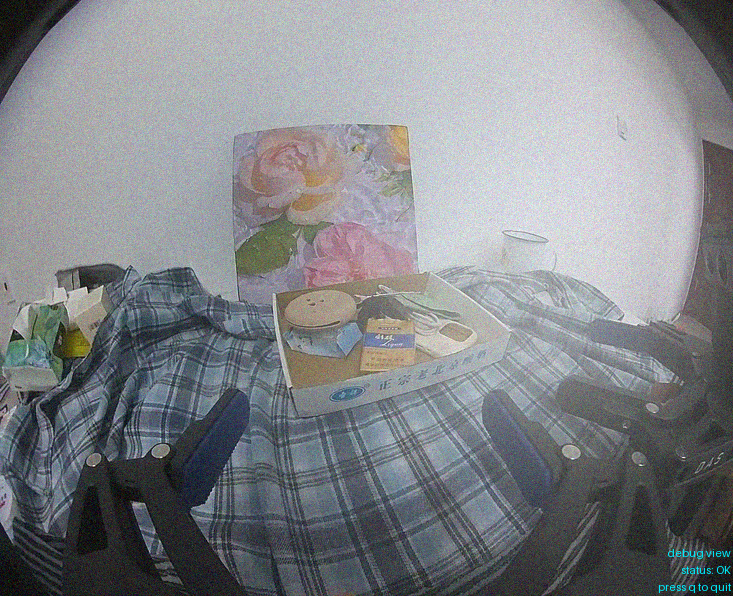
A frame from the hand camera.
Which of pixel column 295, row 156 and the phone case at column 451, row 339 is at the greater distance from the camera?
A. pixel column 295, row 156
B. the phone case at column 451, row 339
A

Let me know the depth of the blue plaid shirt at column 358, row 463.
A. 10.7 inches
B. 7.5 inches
B

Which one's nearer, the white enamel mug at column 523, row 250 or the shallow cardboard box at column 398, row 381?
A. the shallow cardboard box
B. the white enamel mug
A

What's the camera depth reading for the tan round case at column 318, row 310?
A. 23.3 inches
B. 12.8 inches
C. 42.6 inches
B

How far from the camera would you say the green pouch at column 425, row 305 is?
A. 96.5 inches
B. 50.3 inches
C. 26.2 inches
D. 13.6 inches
D

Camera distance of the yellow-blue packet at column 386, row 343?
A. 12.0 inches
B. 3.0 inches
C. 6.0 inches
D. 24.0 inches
A

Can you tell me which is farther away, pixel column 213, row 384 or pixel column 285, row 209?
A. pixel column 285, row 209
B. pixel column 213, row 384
A

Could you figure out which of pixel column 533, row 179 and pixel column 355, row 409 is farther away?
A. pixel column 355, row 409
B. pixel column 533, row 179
B

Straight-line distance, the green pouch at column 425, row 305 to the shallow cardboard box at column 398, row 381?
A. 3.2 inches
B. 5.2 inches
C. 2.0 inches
B

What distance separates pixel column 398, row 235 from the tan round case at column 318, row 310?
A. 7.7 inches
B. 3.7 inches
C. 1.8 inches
A

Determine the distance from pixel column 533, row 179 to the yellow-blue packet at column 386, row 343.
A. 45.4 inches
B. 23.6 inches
B

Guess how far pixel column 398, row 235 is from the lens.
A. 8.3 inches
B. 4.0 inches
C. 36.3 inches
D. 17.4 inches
D

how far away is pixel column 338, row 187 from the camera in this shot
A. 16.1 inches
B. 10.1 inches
A

